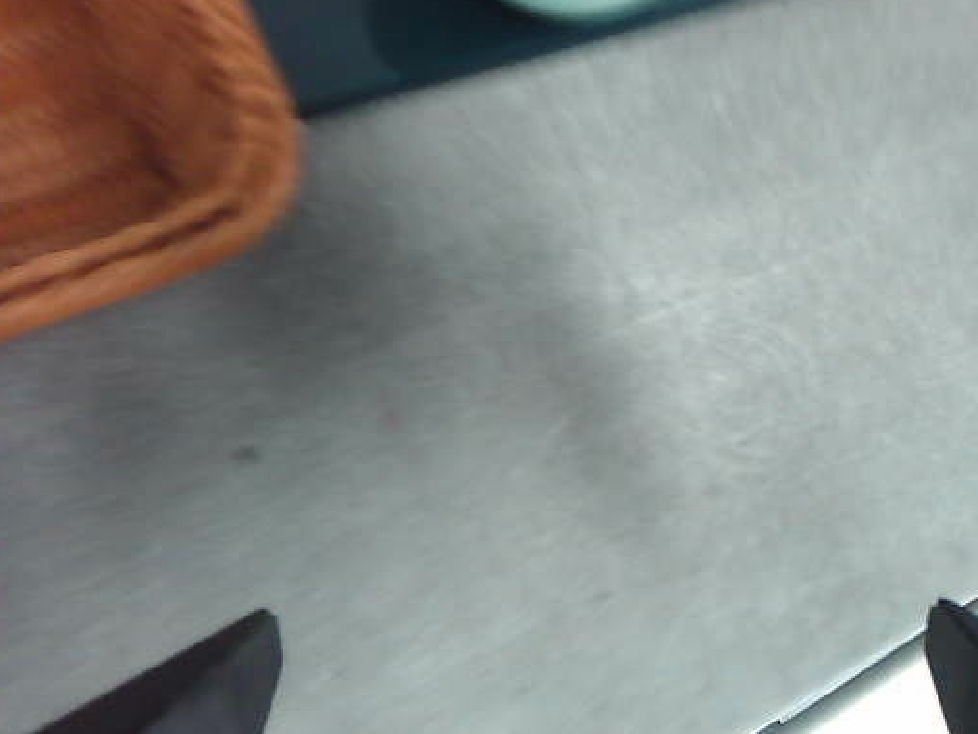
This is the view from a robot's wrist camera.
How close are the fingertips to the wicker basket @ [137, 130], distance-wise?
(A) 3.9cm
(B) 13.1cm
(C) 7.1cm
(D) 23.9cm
D
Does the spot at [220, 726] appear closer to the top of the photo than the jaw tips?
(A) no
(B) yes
A
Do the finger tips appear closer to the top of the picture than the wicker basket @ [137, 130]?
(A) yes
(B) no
B
